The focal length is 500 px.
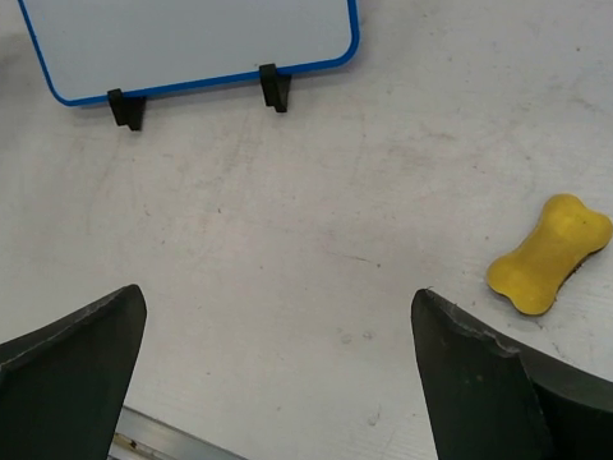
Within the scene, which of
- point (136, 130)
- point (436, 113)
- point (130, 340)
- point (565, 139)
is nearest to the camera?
point (130, 340)

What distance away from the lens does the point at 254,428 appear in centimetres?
35.1

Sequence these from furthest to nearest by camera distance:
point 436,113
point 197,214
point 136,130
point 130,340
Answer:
point 136,130 → point 197,214 → point 436,113 → point 130,340

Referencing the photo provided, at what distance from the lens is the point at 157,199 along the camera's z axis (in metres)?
0.43

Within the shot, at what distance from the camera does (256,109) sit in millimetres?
418

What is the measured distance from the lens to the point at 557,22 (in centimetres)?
34.6

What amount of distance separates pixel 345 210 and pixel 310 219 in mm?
27

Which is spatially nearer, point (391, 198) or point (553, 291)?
point (553, 291)

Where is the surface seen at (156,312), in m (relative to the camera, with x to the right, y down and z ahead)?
(-0.123, 0.067, 0.405)

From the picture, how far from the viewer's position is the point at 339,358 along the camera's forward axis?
0.34 m

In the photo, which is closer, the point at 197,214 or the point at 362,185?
the point at 362,185

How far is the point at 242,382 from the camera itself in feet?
1.19

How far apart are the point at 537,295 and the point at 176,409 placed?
0.878ft

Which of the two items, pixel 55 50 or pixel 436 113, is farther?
pixel 55 50

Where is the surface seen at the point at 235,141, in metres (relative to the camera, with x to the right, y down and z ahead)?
(-0.059, -0.074, 0.418)

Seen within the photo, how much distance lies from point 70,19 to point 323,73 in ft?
0.74

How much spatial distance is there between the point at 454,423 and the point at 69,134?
0.49 m

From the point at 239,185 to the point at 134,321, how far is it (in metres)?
0.27

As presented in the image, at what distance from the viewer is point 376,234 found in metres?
0.35

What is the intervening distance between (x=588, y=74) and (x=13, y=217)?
0.52 meters

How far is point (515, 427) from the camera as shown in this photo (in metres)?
0.08

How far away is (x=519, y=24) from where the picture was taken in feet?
1.17

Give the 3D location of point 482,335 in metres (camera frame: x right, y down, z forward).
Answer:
(0.037, 0.022, 0.105)
